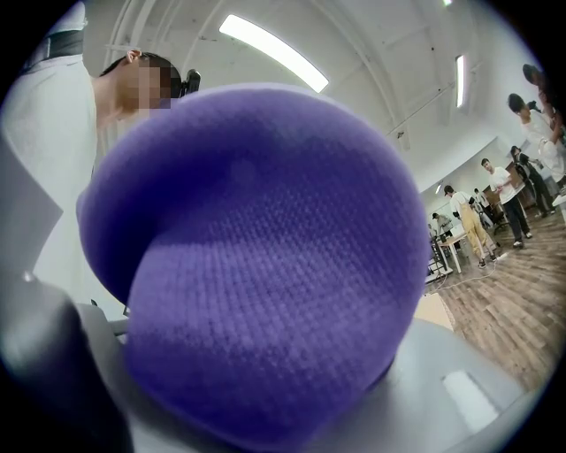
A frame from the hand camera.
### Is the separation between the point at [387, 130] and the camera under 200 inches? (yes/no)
Yes.

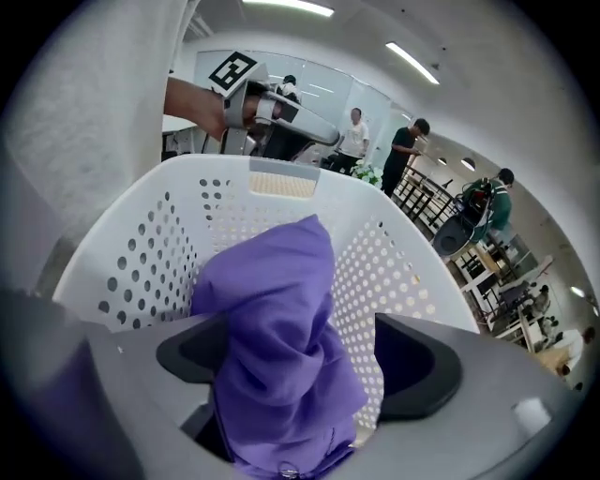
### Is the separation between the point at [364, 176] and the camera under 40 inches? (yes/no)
Yes.

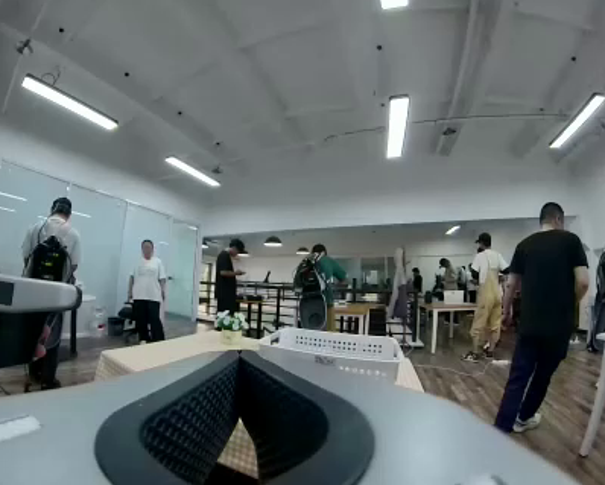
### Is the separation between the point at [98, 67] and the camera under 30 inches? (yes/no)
No.

